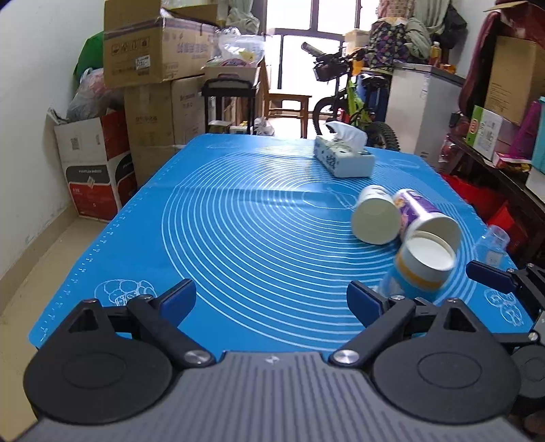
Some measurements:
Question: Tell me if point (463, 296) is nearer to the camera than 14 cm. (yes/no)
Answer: No

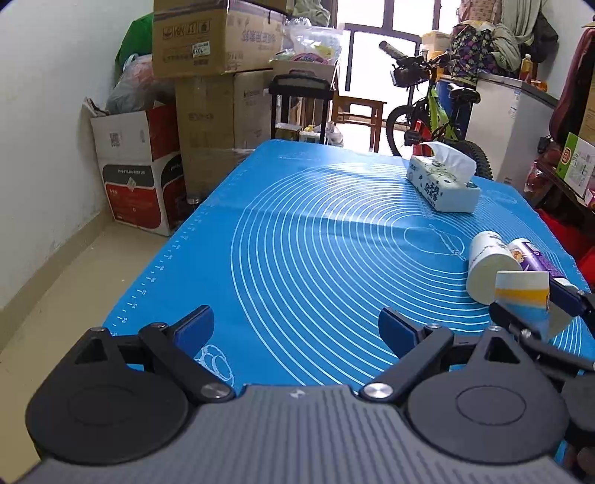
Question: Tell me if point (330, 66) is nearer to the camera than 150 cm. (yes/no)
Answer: Yes

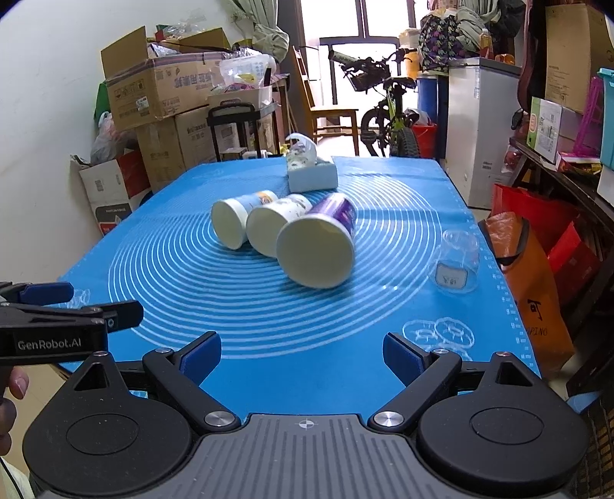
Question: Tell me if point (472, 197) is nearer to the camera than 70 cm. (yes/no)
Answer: No

